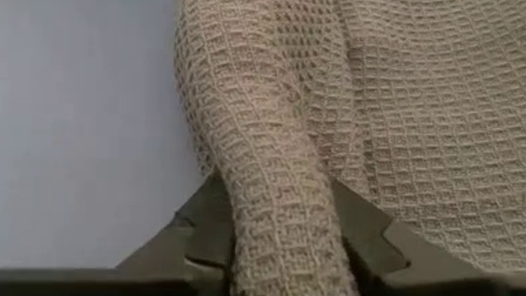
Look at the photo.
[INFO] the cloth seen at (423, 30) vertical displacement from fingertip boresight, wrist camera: Up: 0.024 m
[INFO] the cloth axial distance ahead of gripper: 0.058 m
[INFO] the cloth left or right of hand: Right
